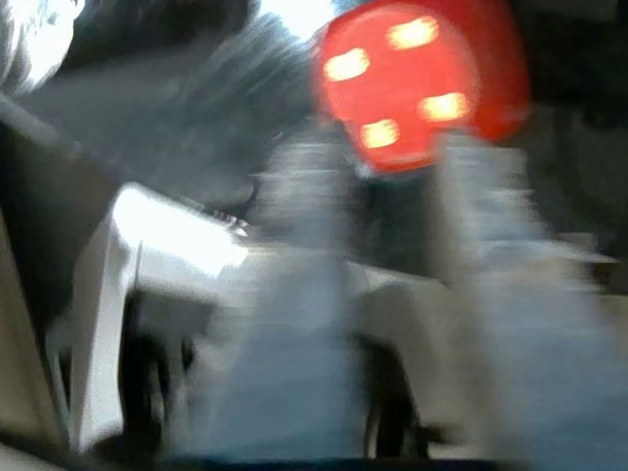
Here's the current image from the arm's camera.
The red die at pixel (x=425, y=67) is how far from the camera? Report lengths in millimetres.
192 millimetres.
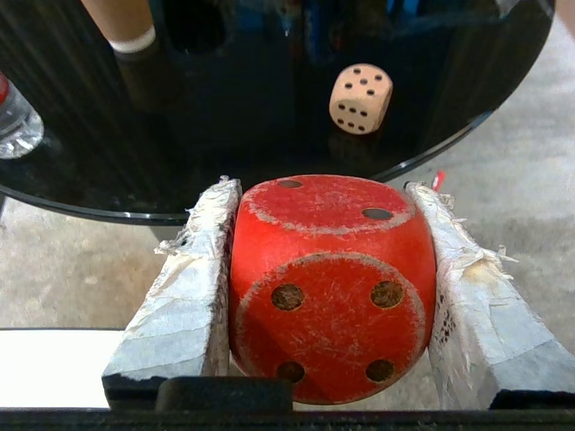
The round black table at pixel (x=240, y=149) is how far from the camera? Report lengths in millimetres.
398 millimetres.
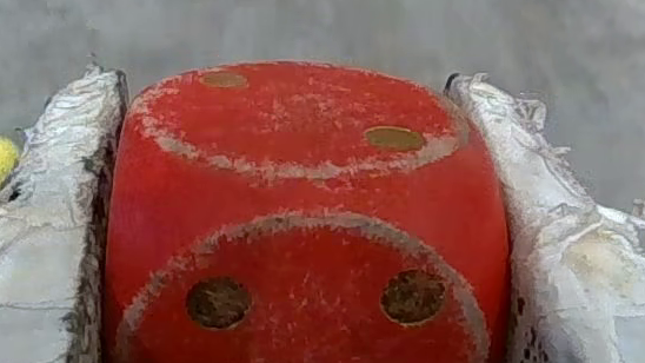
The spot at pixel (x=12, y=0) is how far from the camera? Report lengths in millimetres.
1128 millimetres.
